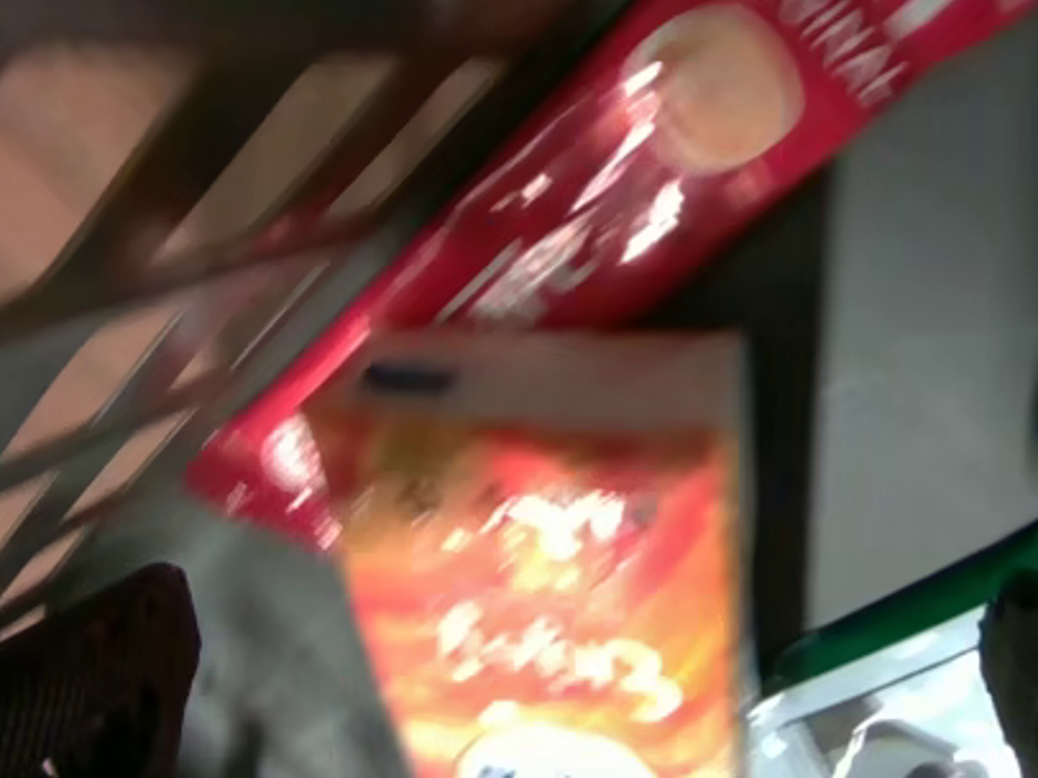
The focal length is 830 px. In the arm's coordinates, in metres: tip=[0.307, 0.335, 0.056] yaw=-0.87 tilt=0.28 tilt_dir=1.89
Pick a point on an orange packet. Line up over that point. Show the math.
Orange packet: pixel (553, 574)
Spot straight below the gripper: (579, 601)
Offset right in the image ≈ -0.003 m
Offset up in the image ≈ 0.004 m
Image right, in the arm's axes = (cos(yaw), sin(yaw)) = (cos(-0.87), sin(-0.87)) = (0.645, -0.764)
Image up, in the arm's axes = (-sin(yaw), cos(yaw)) = (0.764, 0.645)
Move = offset right × image right + offset up × image up = -0.003 × (0.645, -0.764) + 0.004 × (0.764, 0.645) = (0.001, 0.005) m
Target = tip + move = (0.307, 0.335) + (0.001, 0.005) = (0.308, 0.340) m
Distance to move = √(0.001² + 0.005²) = 0.005 m
Lined up to begin with (within 0.02 m)? 0.005 < 0.02, so yes
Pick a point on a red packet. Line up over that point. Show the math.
Red packet: pixel (783, 65)
Spot straight below the gripper: (579, 601)
Offset right in the image ≈ 0.017 m
Offset up in the image ≈ 0.060 m
Image right, in the arm's axes = (cos(yaw), sin(yaw)) = (cos(-0.87), sin(-0.87)) = (0.645, -0.764)
Image up, in the arm's axes = (-sin(yaw), cos(yaw)) = (0.764, 0.645)
Move = offset right × image right + offset up × image up = 0.017 × (0.645, -0.764) + 0.060 × (0.764, 0.645) = (0.057, 0.026) m
Target = tip + move = (0.307, 0.335) + (0.057, 0.026) = (0.364, 0.361) m
Distance to move = √(0.057² + 0.026²) = 0.063 m
Lined up to begin with (within 0.02 m)? 0.063 ≥ 0.02, so no
